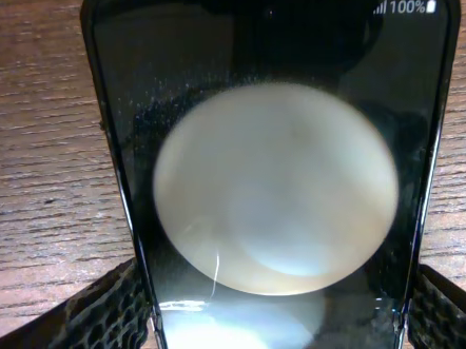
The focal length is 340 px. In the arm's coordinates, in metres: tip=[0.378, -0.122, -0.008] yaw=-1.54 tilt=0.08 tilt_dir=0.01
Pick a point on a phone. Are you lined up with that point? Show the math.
Phone: at (344, 33)
Where the gripper would land: (282, 281)
Offset right in the picture: about 0.013 m
Offset up in the picture: about 0.065 m
Picture right, in the arm's axes = (cos(yaw), sin(yaw)) = (cos(-1.54), sin(-1.54)) = (0.031, -1.000)
Picture up, in the arm's axes = (-sin(yaw), cos(yaw)) = (1.000, 0.031)
Move = offset right * picture right + offset up * picture up = 0.013 * (0.031, -1.000) + 0.065 * (1.000, 0.031) = (0.065, -0.011) m
New position = tip + move = (0.378, -0.122) + (0.065, -0.011) = (0.443, -0.133) m
Length of the move = sqrt(0.065^2 + (-0.011)^2) = 0.066 m
Lined up (within 0.02 m)? 0.066 >= 0.02, so no
